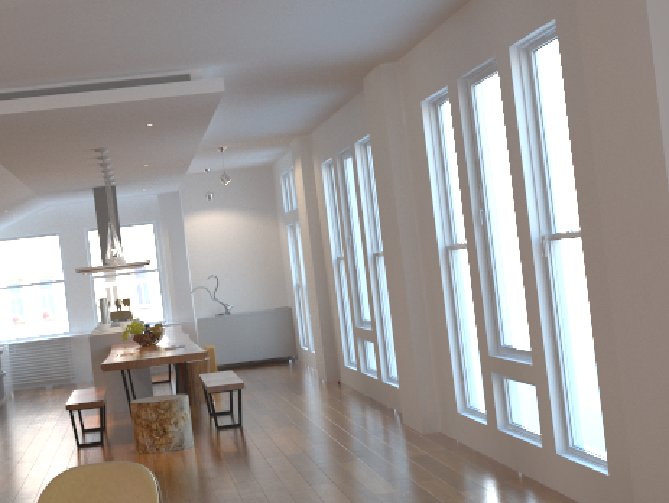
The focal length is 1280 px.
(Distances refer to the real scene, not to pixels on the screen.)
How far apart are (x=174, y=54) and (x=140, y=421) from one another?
10.8 ft

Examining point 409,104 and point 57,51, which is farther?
point 409,104

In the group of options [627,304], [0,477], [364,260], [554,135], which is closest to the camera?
[627,304]

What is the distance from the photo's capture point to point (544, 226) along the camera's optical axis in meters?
6.73

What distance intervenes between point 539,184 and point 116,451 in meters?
4.89

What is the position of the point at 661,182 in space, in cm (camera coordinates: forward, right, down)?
(474, 118, -25)

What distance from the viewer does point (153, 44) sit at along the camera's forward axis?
7.40m

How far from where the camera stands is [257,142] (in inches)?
557

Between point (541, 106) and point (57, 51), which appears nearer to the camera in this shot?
point (541, 106)

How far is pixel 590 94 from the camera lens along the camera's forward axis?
5330mm

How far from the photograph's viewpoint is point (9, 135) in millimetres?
9323

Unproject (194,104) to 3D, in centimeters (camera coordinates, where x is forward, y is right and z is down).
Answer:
(893, -98, -103)

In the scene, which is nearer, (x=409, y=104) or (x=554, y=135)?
(x=554, y=135)

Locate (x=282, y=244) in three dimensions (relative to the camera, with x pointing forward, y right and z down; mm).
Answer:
(17719, -724, -89)

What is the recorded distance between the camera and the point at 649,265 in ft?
16.2

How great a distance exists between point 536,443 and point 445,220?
209 centimetres

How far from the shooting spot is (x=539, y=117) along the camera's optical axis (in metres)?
6.70

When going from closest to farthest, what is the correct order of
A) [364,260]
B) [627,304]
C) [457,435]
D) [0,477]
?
[627,304] → [457,435] → [0,477] → [364,260]

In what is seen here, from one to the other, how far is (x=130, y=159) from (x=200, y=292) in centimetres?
551

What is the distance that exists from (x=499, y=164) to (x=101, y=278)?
38.0 feet

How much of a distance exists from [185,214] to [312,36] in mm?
10085

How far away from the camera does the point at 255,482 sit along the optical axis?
8.07 metres

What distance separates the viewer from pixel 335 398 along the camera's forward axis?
1233cm
